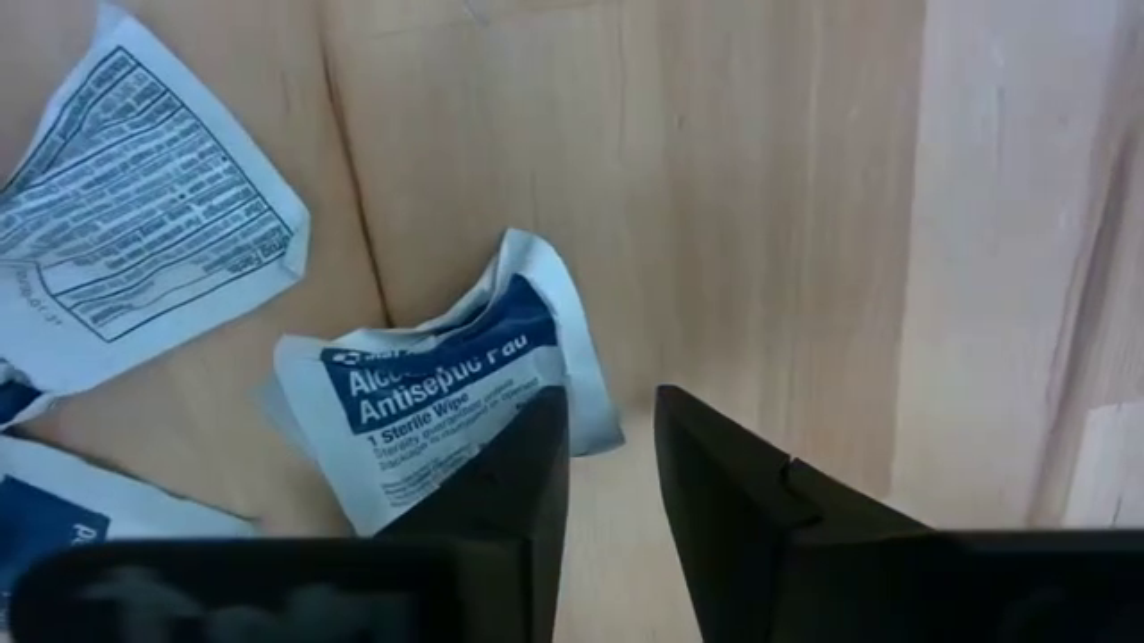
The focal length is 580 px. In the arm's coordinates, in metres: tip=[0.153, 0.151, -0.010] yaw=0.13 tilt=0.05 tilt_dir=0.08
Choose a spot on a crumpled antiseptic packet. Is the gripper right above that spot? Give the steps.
Crumpled antiseptic packet: pixel (438, 402)
Where the gripper would land: (625, 408)
Error right in the picture ≈ -0.033 m
Error up in the picture ≈ 0.006 m
Picture right, in the arm's axes = (cos(yaw), sin(yaw)) = (cos(0.13), sin(0.13)) = (0.992, 0.130)
Picture up, in the arm's axes = (-sin(yaw), cos(yaw)) = (-0.130, 0.992)
Move = error right × picture right + error up × picture up = -0.033 × (0.992, 0.130) + 0.006 × (-0.130, 0.992) = (-0.034, 0.002) m
Target = tip + move = (0.153, 0.151) + (-0.034, 0.002) = (0.119, 0.153) m
Distance to move = √((-0.034)² + 0.002²) = 0.034 m
Lined up (within 0.02 m)? 0.034 ≥ 0.02, so no
